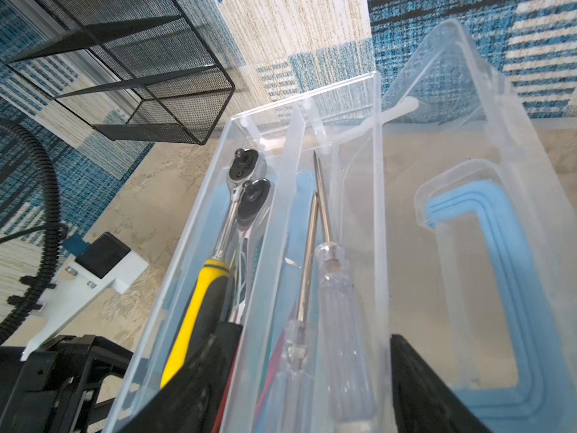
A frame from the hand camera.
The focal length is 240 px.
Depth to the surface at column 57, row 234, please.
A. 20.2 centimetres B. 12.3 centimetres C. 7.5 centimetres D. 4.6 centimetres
A
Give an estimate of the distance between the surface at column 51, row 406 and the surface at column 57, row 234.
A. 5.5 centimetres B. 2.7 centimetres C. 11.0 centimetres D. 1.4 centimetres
C
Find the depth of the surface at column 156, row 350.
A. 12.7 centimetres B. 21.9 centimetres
A
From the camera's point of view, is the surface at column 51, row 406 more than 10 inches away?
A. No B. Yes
A
